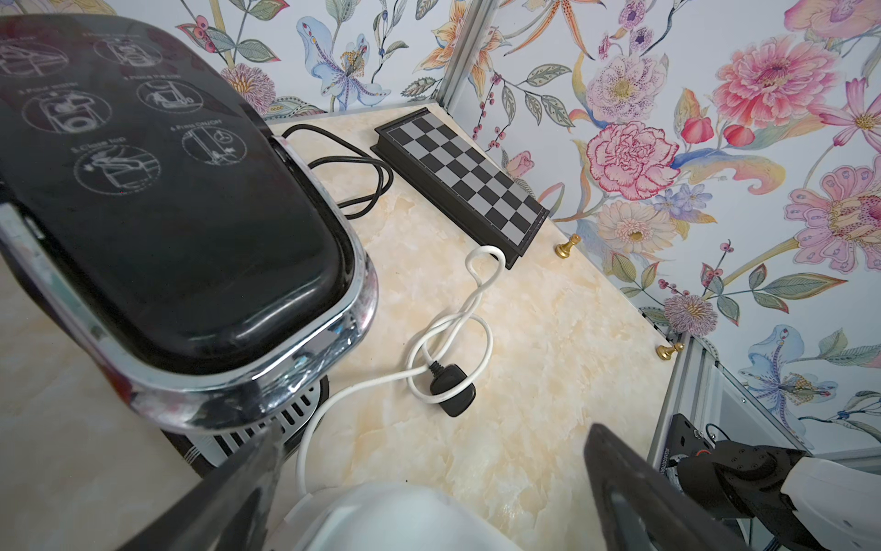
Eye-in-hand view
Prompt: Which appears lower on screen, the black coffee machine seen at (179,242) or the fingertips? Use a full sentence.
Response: In the photo, the fingertips appear lower than the black coffee machine seen at (179,242).

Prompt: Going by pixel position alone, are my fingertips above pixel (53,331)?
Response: No.

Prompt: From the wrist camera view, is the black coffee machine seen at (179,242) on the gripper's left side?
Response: yes

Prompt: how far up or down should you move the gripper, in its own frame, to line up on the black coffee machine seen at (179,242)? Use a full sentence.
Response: The up/down offset of the black coffee machine seen at (179,242) from the tool axis, in the gripper's frame, is 4.8 centimeters up.

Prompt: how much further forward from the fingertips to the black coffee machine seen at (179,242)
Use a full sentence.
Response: In the gripper's forward direction, the gap from the tips to the black coffee machine seen at (179,242) measures 3.4 centimeters.

